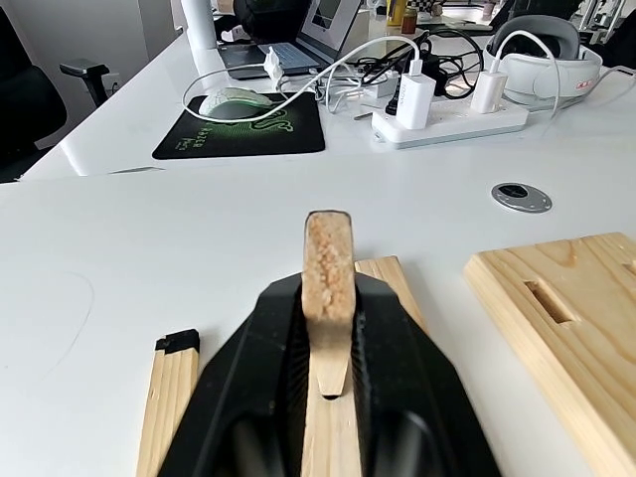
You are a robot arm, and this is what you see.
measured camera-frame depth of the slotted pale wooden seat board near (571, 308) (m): 0.19
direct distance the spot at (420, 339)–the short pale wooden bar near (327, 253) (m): 0.03
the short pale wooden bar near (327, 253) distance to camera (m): 0.08
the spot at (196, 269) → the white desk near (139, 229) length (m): 0.09
